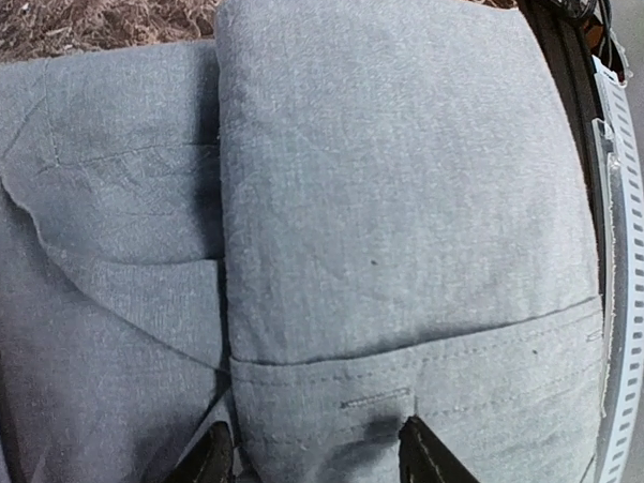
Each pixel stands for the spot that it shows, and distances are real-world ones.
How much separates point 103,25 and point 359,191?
13.3 centimetres

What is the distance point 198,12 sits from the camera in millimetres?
133

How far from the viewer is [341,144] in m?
0.103

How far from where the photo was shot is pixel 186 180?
118 mm

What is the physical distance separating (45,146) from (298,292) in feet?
0.358

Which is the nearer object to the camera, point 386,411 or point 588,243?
point 386,411

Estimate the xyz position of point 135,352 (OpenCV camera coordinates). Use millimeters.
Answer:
(-59, 36, 103)

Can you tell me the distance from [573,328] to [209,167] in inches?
5.53

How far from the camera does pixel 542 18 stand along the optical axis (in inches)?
8.01

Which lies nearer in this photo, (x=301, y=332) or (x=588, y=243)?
(x=301, y=332)

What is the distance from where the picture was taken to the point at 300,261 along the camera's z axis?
99mm

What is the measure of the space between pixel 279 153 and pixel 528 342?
98mm

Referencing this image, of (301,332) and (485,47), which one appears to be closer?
(301,332)

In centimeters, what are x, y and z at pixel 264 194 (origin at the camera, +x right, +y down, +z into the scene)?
(-1.6, -1.3, 9.9)

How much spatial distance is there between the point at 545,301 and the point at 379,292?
0.198 feet

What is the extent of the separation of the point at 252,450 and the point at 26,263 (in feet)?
0.320

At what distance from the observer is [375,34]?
4.28 inches

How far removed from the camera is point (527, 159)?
0.374 feet

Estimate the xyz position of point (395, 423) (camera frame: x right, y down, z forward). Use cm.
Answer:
(2.2, 5.3, 9.6)

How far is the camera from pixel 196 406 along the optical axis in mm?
105

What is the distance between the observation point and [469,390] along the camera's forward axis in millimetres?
101
